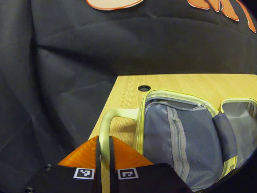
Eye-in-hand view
Going straight from the surface at <136, 43> to the surface at <122, 10> covers 19 centimetres.
The surface at <33, 161> sits 40 centimetres from the camera.
Straight-line distance, the surface at <182, 35> to the surface at <29, 13>: 81 centimetres.
